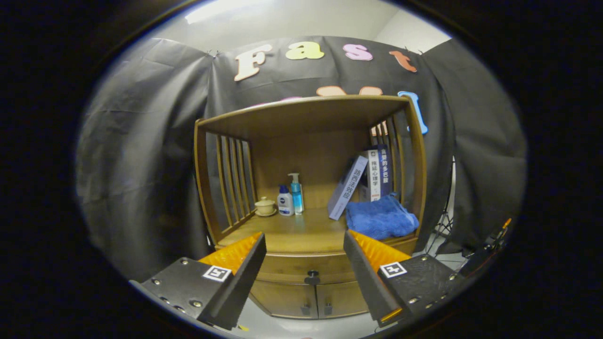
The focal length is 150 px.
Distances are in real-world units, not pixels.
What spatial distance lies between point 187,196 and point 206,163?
0.442m

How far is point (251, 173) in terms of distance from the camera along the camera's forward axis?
0.637m

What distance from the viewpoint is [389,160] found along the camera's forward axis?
0.433 m

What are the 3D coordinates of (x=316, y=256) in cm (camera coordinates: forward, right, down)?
(30.3, 2.6, 21.0)

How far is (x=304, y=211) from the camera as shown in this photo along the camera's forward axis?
2.021 feet

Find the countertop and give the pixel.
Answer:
[292, 233]

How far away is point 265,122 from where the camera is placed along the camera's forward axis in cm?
41.2

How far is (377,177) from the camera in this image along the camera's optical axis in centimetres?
45.0

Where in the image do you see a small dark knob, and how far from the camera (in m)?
[312, 278], 0.300 m

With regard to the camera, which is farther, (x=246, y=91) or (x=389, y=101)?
(x=246, y=91)

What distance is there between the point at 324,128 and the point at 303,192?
31.2 centimetres

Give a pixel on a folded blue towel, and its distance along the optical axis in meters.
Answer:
(380, 217), 0.329 meters

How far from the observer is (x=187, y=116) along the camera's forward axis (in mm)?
572

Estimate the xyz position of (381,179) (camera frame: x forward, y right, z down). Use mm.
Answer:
(446, 241, 14)

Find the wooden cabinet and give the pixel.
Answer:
(311, 207)

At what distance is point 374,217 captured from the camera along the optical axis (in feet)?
1.106

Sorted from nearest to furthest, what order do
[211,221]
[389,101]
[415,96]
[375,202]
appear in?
[389,101]
[211,221]
[375,202]
[415,96]

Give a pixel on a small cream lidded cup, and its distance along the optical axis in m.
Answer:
(265, 206), 0.566 m

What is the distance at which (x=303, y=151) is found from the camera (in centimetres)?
63.9

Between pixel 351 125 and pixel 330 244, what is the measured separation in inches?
18.33

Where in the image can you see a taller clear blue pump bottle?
[296, 193]

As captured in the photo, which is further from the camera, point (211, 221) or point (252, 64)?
point (252, 64)

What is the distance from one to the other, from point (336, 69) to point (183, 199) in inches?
43.82
